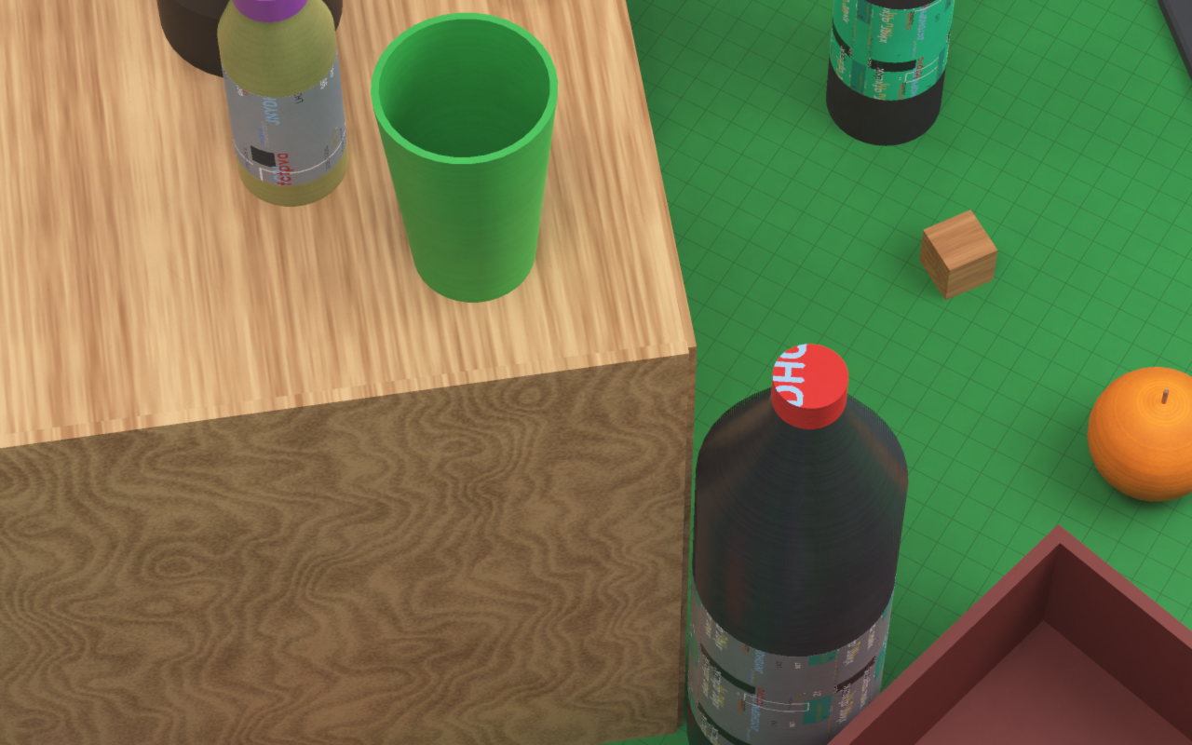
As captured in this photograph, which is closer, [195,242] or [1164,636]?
[195,242]

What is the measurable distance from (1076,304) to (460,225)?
21.19 inches

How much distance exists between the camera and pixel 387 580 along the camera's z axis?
1.526 metres

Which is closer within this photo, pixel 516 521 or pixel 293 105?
pixel 293 105

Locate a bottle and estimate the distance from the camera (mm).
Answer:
(792,560), 1473 mm

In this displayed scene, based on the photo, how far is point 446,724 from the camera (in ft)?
5.409

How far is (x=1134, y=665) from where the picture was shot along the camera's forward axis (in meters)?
1.681

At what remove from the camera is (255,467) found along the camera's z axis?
1.431 m

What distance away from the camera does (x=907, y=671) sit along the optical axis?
1623mm

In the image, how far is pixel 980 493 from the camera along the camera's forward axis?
176.2 cm

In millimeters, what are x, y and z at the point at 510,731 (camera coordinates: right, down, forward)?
(-39, 165, 1665)

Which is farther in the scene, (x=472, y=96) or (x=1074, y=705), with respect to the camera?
(x=1074, y=705)

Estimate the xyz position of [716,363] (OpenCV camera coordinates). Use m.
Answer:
(0.060, -0.004, 1.801)

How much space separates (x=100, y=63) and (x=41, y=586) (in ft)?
0.706

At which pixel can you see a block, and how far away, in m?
(958, 254), 1.802 m

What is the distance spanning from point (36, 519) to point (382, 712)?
24.7cm

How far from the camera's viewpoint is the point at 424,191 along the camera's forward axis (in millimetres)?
1351

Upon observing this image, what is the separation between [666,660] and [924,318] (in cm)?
27.6

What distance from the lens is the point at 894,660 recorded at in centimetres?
171.4
